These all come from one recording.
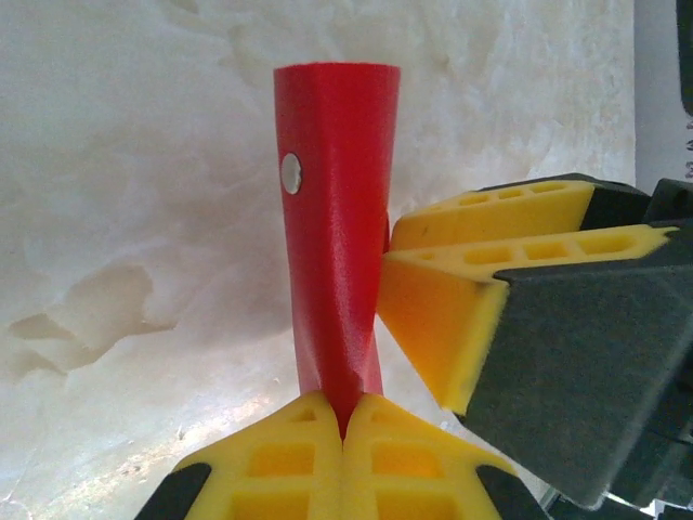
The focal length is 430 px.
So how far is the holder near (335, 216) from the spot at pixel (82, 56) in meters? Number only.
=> 0.108
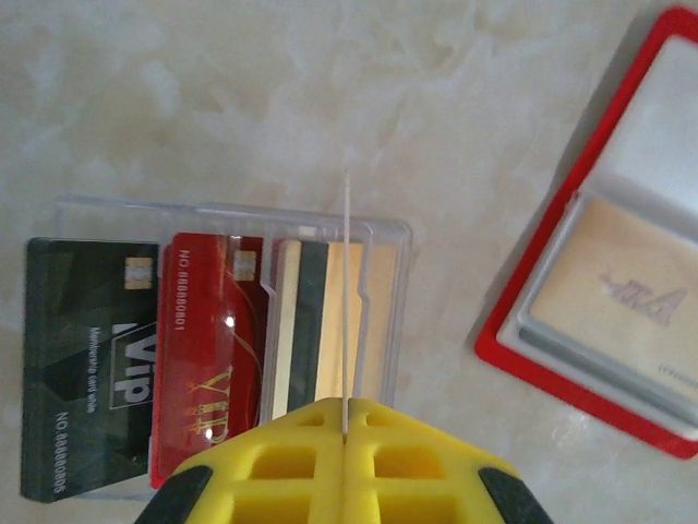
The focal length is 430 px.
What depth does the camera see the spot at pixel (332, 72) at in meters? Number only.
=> 0.185
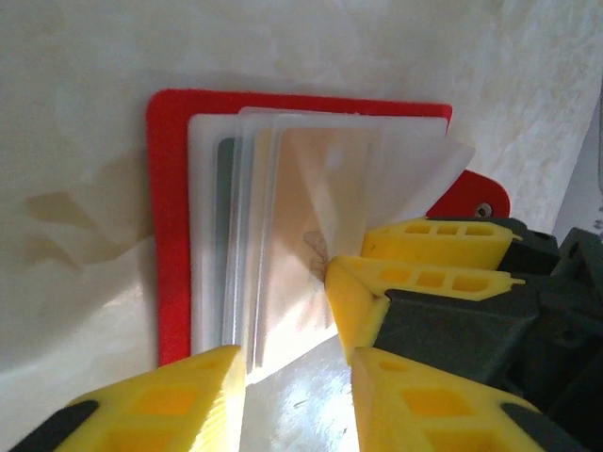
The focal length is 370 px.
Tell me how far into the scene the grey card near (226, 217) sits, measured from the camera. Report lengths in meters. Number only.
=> 0.105
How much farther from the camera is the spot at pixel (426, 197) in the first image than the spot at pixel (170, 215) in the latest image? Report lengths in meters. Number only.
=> 0.142
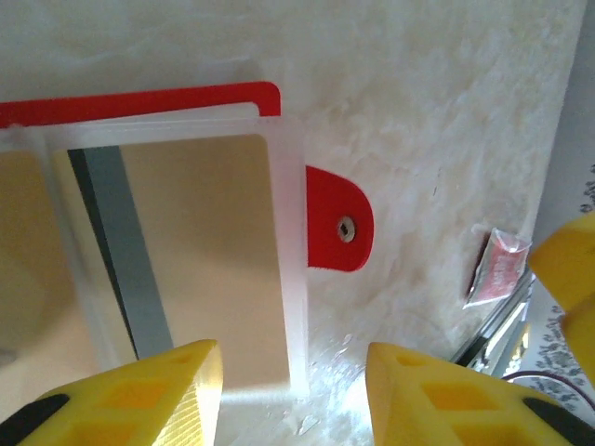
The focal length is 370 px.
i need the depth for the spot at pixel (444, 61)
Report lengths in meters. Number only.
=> 0.224
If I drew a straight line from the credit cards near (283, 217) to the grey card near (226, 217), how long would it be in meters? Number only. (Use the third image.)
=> 0.022
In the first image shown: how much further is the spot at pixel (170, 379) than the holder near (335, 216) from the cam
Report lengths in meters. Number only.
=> 0.078
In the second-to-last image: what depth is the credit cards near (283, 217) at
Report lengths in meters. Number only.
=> 0.120
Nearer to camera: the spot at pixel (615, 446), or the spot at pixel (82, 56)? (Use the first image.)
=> spot at pixel (615, 446)
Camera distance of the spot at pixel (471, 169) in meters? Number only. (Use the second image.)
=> 0.184
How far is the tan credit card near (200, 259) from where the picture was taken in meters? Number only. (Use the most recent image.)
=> 0.106
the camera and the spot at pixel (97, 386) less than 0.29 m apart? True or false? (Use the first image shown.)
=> true
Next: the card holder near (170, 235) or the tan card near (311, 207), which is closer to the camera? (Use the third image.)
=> card holder
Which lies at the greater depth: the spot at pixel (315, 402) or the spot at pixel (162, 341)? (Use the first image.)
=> spot at pixel (162, 341)
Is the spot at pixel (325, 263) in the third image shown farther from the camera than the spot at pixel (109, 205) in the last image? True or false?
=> true
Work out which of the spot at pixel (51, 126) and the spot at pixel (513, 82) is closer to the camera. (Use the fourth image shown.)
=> spot at pixel (51, 126)
